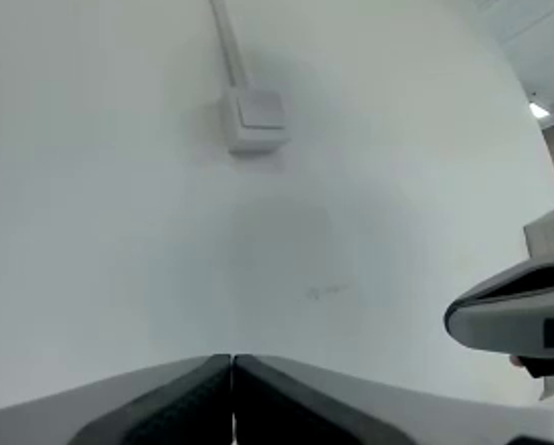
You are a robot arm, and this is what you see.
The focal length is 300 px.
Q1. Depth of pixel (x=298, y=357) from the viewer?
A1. 40.5 cm

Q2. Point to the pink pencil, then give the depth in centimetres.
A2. The camera can't see the pink pencil from here.

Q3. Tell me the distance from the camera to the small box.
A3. 40.5 cm

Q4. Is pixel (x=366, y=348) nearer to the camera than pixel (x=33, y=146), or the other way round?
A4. Pixel (x=33, y=146)

